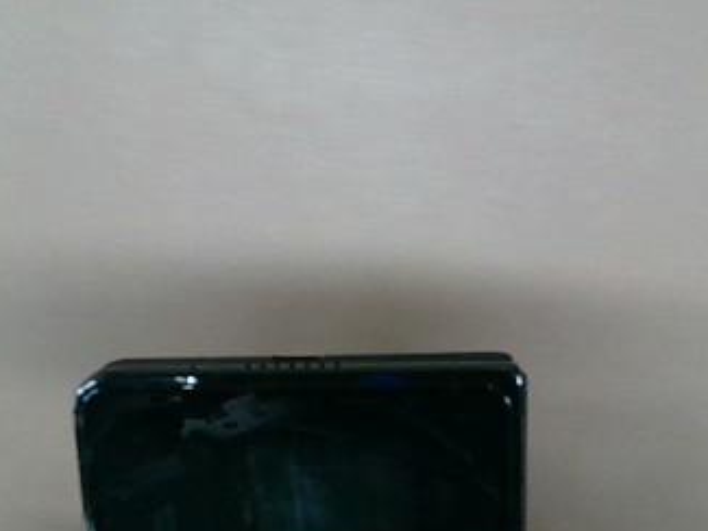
Tell me the distance from the viewpoint to the spot at (423,18).

20.6 cm

How distant is the spot at (423,18) from the spot at (373,475)?

12.1 cm

How far is the spot at (116,399) located from the spot at (574,27)?

14.1 cm

Estimate the camera's range to the spot at (574,27).

20.6 cm

I'd like to know the distance between the spot at (310,464) and the spot at (406,103).

10.7 cm

How far back from the lens is the spot at (116,399)?

13.3 cm

Estimate depth: the spot at (406,103).

20.9 cm

The spot at (166,294) is how far from the camera?

21.5 cm

